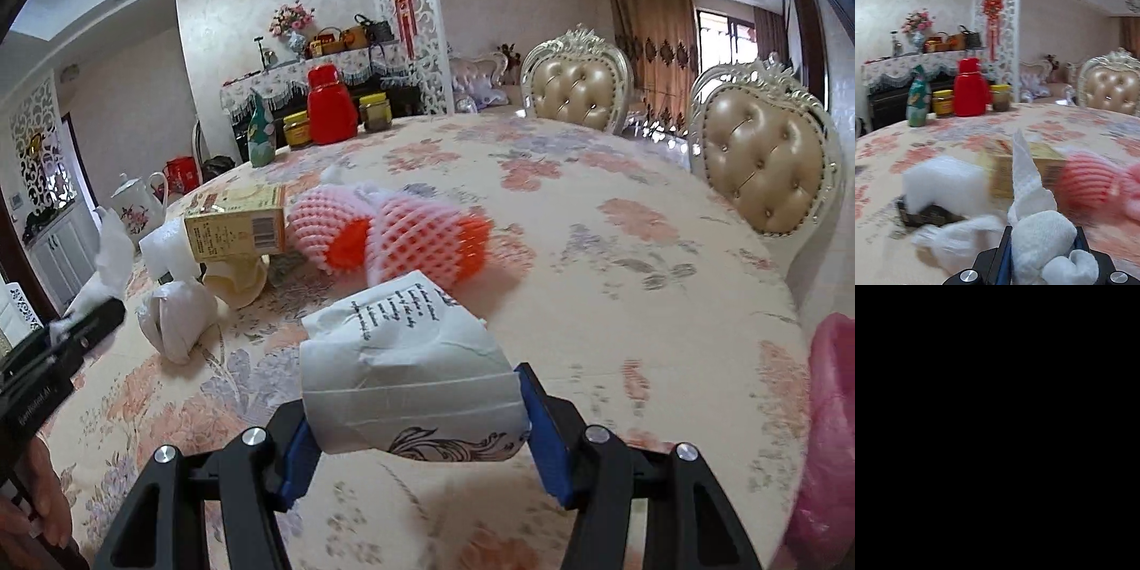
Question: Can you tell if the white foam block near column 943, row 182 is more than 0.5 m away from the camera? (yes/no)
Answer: no

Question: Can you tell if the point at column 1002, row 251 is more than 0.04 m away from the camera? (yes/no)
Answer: yes

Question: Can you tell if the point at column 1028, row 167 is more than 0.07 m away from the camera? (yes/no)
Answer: yes

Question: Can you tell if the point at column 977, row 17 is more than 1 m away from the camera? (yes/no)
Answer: yes

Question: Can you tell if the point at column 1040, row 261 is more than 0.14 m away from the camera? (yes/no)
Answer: no

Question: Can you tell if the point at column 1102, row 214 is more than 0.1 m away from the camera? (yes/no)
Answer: yes

